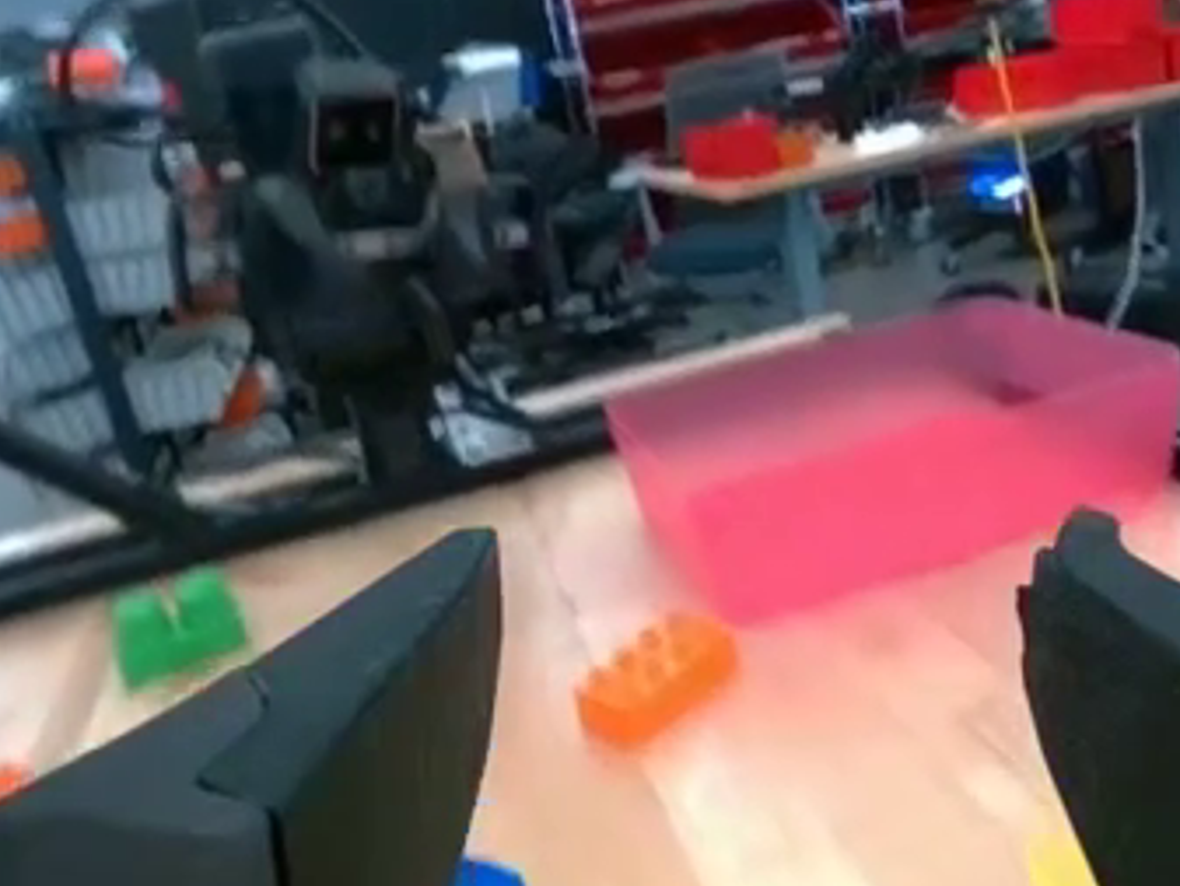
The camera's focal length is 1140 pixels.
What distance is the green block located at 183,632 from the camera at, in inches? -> 22.1in
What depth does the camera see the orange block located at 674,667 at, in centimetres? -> 44.3cm
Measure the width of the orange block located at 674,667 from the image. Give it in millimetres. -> 35mm
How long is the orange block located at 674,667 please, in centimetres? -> 6.7cm
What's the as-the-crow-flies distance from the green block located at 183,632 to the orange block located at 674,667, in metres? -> 0.267m
